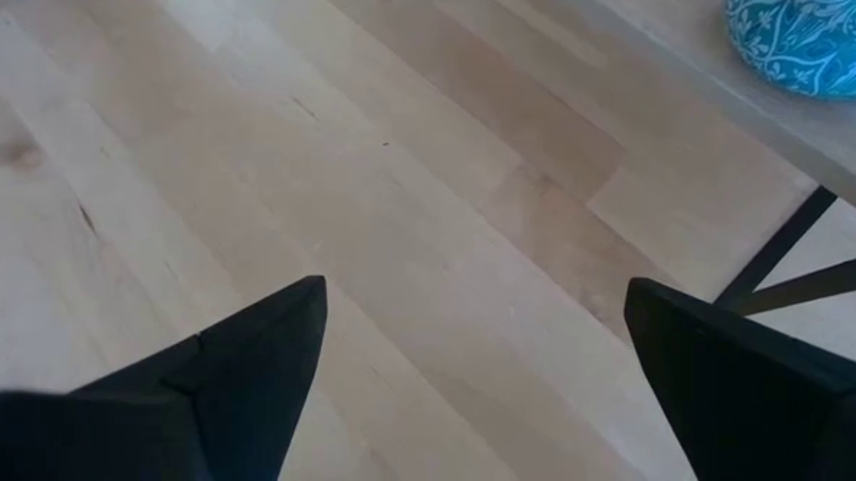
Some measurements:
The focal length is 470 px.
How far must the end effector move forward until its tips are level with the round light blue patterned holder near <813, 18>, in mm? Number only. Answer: 30
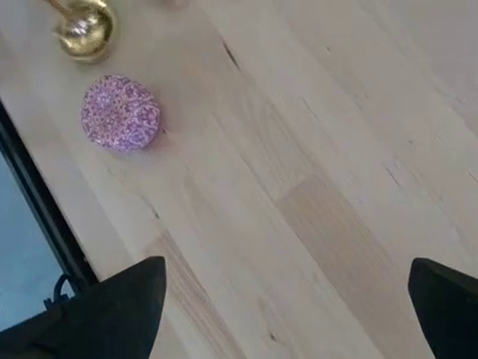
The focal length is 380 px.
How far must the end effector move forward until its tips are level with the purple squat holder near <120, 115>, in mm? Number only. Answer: 221
